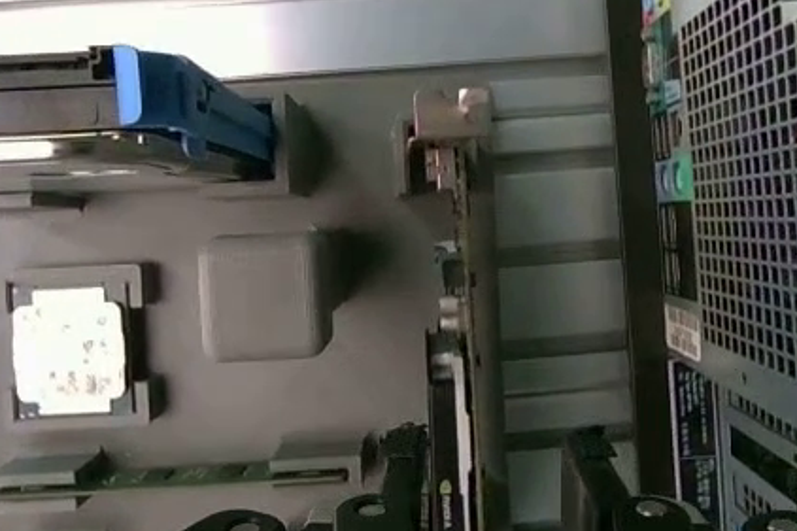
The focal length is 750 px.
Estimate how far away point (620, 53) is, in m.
0.301
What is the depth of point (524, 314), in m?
0.319
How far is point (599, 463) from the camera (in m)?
0.134
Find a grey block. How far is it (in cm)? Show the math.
Location: (263, 284)
Endpoints: (200, 301), (332, 293)
Size in pixels = sqrt((332 - 200)^2 + (301 - 293)^2) = 132 px
True size ≈ 3.0 cm
Depth = focal length * true size / size in pixels = 750 * 3.0 / 132 = 17.0 cm
